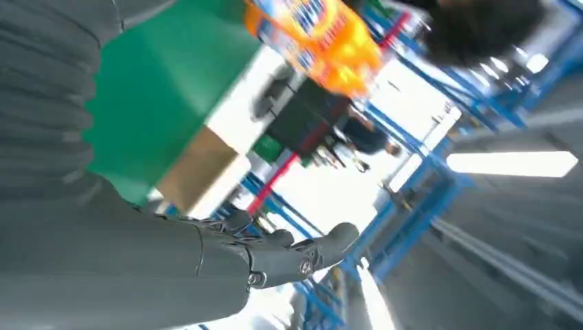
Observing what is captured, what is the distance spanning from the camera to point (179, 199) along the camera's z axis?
2.662ft

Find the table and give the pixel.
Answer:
[158, 90]

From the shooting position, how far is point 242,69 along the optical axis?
31.96 inches

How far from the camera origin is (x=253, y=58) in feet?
2.683
